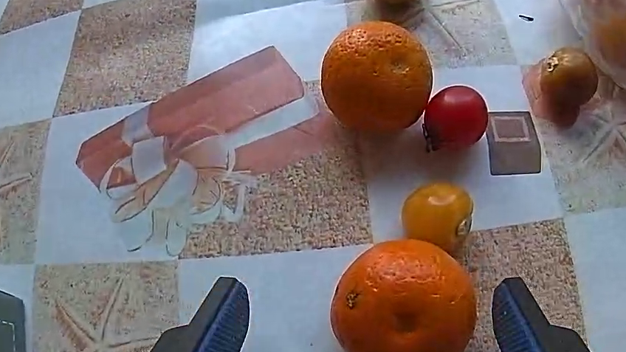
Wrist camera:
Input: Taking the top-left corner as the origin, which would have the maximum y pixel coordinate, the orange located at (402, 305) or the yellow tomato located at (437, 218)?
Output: the orange
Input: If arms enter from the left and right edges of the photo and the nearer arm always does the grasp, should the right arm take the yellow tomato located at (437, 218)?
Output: yes
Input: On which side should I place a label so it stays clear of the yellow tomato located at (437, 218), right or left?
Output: left
